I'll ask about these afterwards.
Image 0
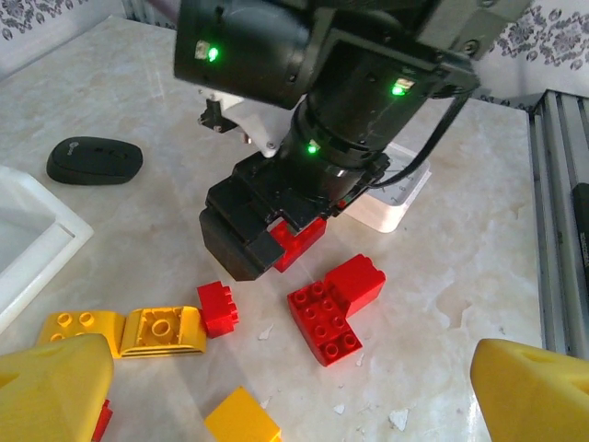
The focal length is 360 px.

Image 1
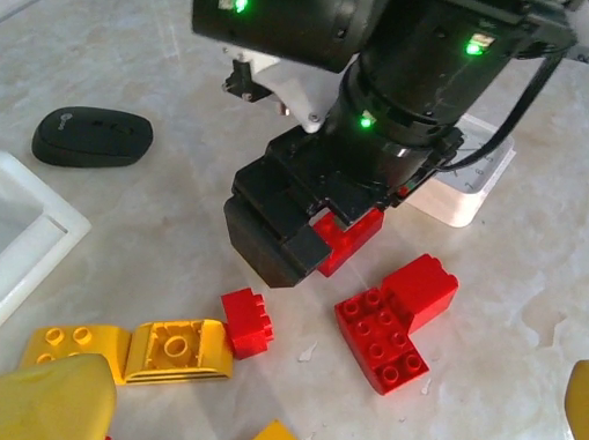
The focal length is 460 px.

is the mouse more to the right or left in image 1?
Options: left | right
left
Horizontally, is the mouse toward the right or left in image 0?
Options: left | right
left
